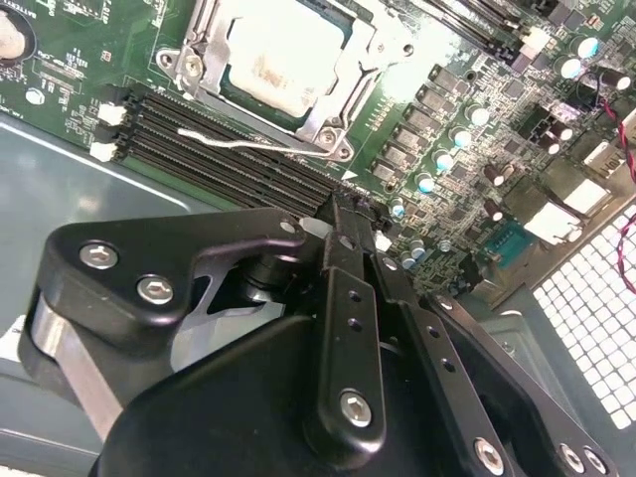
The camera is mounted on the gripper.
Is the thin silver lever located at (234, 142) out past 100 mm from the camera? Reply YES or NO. YES
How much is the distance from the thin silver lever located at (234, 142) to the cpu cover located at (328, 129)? 48 mm
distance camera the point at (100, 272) 67 mm
